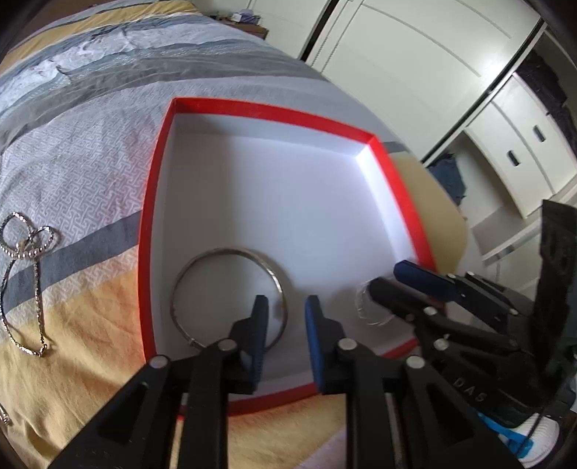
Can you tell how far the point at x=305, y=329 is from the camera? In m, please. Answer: 0.135 meters
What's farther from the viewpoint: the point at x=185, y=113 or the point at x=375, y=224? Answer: the point at x=375, y=224
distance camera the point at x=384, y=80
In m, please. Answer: 0.817 meters
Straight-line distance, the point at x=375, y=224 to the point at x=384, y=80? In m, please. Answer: 1.016 meters
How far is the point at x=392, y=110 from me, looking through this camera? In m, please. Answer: 0.865 meters
